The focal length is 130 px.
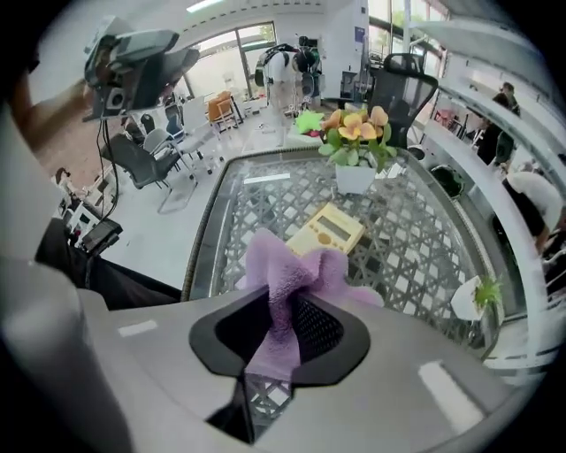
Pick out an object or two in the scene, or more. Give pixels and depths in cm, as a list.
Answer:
- cloth (287, 278): 9.4 cm
- calculator (325, 231): 19.7 cm

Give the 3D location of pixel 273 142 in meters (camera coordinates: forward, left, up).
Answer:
(1.698, 0.144, 1.101)

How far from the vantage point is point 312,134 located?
57.65 inches

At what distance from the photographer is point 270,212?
26.4cm

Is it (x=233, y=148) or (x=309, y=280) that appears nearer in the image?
(x=309, y=280)

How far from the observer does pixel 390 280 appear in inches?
6.60

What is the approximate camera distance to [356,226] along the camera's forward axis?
0.194 meters

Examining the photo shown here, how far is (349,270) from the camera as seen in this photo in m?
0.188

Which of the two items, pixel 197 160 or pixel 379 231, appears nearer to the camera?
pixel 379 231

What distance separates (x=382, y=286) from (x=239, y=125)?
3684mm

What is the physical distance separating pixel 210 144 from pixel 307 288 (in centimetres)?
297.0

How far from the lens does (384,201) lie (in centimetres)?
25.3

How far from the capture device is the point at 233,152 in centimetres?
182.6

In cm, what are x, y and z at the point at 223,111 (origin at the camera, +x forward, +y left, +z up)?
(195.7, 114.3, 206.9)

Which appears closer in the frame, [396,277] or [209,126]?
[396,277]

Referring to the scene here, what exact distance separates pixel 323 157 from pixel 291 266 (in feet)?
1.178

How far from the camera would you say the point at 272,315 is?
9.0cm

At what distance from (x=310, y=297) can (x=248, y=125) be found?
344.2 centimetres
